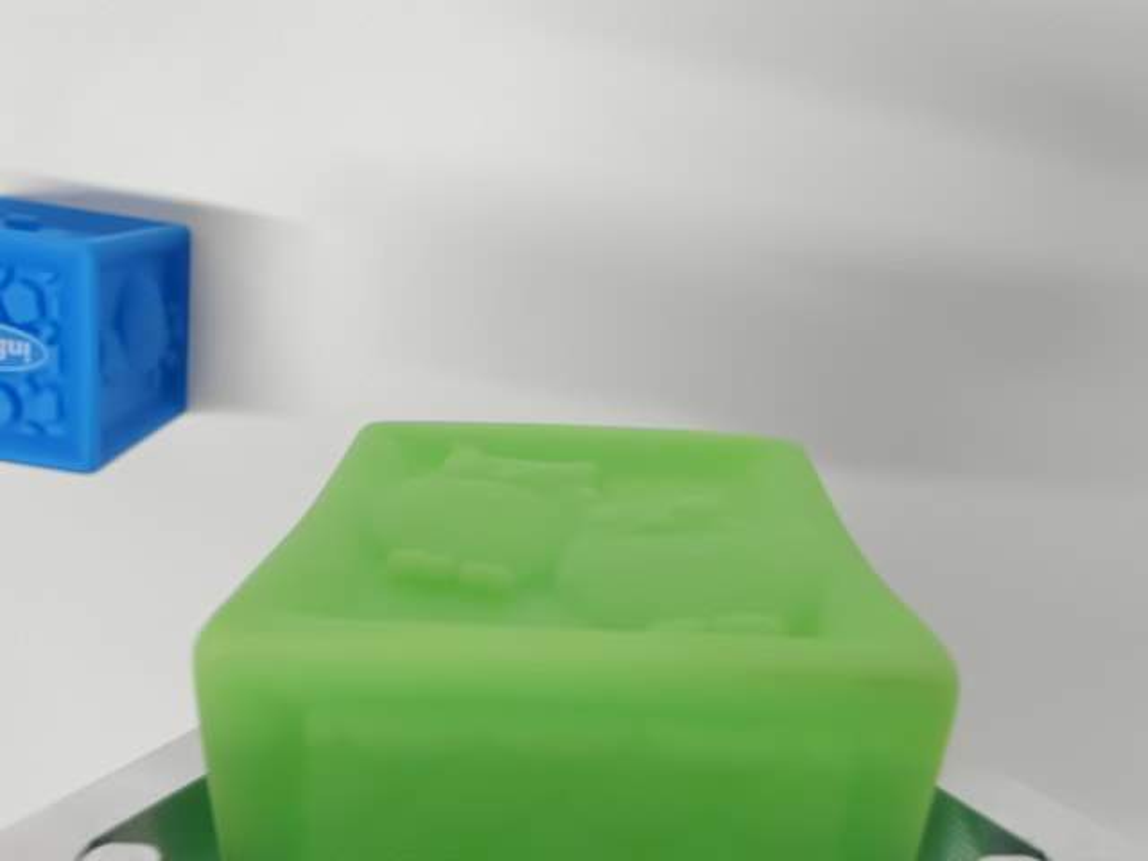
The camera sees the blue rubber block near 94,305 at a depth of 20.0 cm.
